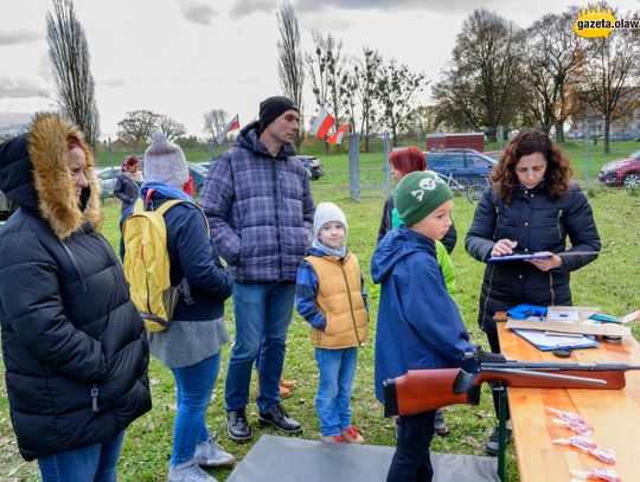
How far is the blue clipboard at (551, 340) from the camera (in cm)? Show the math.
Opposite edges: (516, 334), (599, 343)
Real size ≈ 35.8 cm
Size in the image = √((599 − 516)² + (343 − 334)²) = 83 px
Focal length ≈ 530 px
Depth = focal length × real size ÷ size in the image = 530 × 35.8 ÷ 83 = 228.6 cm
